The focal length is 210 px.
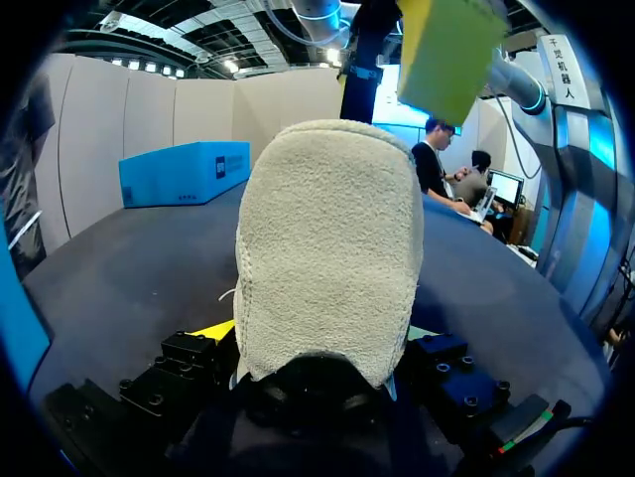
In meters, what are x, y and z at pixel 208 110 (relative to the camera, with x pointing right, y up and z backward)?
(-1.341, 1.667, -2.003)

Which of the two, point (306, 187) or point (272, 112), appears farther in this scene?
point (272, 112)

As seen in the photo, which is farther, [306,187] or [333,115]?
[333,115]

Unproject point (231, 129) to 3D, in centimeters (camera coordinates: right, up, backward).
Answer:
(-111.9, 151.8, -235.0)

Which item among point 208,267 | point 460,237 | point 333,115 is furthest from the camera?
point 333,115

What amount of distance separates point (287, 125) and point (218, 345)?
2.54 m

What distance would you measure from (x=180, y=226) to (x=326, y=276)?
1.112 feet

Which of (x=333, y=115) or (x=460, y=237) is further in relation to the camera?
(x=333, y=115)

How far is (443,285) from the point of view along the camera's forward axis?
0.19 metres

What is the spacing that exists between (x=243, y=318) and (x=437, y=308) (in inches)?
6.69

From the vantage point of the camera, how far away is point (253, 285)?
5.7 cm

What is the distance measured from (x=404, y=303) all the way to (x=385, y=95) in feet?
7.04

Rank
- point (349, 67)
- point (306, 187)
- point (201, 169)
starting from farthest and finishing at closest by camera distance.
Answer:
point (201, 169) → point (349, 67) → point (306, 187)

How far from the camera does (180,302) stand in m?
0.15

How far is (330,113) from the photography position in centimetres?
199.2

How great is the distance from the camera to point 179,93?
1615 millimetres

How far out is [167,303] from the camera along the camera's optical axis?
0.14 m

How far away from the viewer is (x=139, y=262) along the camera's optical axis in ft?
0.63

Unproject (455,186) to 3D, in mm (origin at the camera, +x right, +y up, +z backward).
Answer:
(1190, 484, -1444)

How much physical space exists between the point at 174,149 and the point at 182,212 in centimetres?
14.6

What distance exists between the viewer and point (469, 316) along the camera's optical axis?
146 millimetres

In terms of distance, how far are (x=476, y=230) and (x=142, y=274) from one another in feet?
1.93

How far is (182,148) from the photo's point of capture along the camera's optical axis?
352 millimetres
